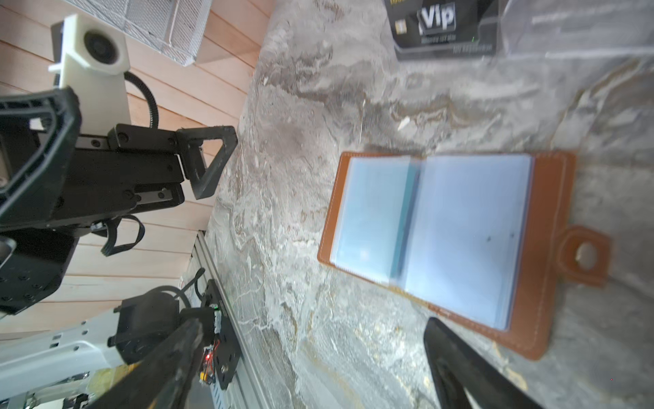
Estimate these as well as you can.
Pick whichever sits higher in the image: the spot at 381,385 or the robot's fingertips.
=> The robot's fingertips.
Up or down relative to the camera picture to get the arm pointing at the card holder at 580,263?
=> Up.
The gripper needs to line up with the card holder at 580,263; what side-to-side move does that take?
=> 10.6 centimetres right.
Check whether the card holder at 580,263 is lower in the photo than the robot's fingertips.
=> No.
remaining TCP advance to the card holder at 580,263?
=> 0.7 centimetres.
